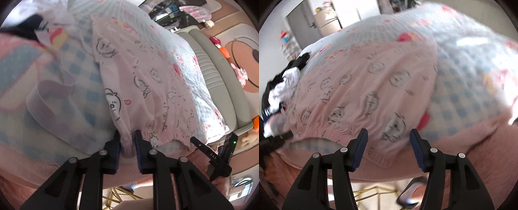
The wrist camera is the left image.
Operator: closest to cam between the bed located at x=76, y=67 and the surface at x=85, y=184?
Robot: The surface at x=85, y=184.
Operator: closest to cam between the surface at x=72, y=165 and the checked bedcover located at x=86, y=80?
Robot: The surface at x=72, y=165.
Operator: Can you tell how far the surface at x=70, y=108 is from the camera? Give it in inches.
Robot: 3.5 inches.
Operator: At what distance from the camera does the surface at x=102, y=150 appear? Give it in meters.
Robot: 0.076 meters.
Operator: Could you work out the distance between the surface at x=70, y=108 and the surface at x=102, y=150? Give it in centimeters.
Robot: 5.2 centimeters.
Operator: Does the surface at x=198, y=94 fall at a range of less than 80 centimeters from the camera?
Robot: Yes.
